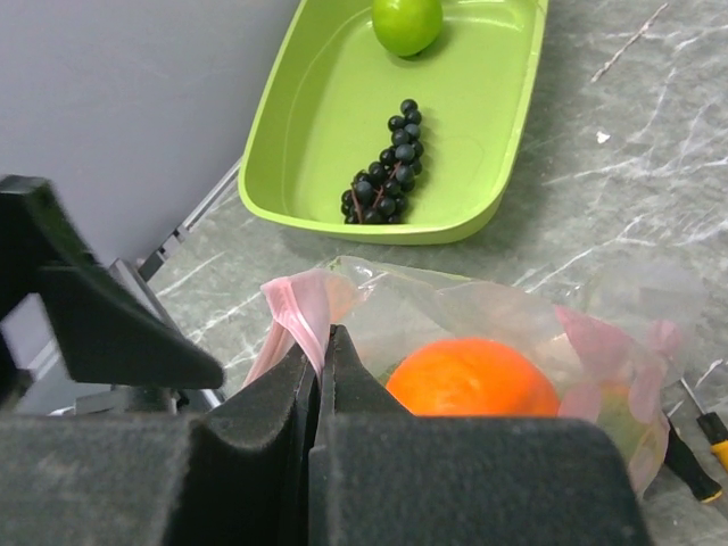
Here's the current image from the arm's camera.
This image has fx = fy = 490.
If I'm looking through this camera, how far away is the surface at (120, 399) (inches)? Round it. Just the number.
15

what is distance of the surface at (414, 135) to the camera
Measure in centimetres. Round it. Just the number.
50

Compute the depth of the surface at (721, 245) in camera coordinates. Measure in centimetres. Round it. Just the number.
39

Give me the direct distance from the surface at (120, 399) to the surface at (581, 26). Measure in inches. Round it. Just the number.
22

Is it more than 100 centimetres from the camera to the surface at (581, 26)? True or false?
false

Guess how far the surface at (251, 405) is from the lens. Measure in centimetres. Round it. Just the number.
8

